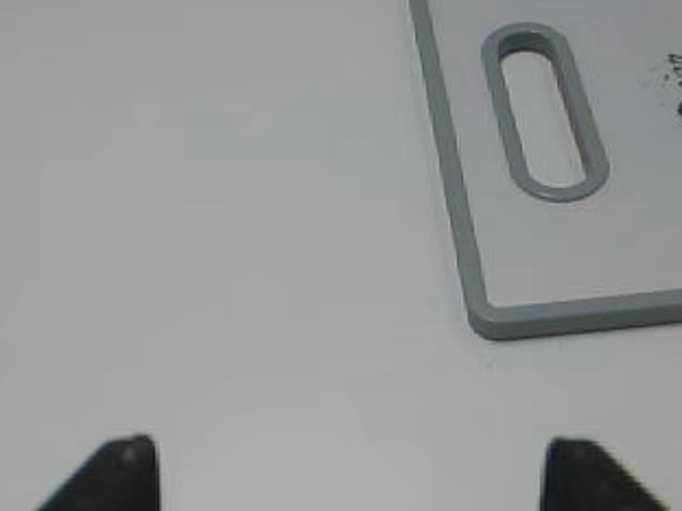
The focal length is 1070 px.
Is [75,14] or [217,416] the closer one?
[217,416]

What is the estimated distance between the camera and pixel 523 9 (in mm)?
508

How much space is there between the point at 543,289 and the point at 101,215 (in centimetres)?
18.9

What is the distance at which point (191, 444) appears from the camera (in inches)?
15.18

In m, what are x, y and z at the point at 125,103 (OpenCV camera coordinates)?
(-0.101, -0.071, 0.501)

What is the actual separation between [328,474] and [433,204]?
129 mm

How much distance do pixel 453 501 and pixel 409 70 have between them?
0.21 meters

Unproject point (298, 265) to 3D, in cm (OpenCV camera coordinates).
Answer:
(-1.7, 0.4, 43.2)

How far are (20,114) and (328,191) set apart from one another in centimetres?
15.7

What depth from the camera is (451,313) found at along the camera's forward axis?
411 millimetres

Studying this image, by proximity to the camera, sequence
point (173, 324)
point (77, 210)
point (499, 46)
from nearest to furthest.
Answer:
1. point (173, 324)
2. point (77, 210)
3. point (499, 46)

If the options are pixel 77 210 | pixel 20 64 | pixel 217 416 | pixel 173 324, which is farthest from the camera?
pixel 20 64

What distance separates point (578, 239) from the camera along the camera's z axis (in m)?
0.42

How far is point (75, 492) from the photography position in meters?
0.10

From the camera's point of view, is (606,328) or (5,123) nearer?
(606,328)

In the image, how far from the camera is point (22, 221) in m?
0.46

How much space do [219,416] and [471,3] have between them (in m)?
0.24

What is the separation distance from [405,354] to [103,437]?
11.5 centimetres

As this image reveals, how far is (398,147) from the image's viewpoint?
469 mm

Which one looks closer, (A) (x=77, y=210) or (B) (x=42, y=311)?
(B) (x=42, y=311)

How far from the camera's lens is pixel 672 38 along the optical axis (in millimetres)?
486

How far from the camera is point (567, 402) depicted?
0.38 m

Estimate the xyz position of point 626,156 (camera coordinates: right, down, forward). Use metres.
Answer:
(0.118, -0.041, 0.444)
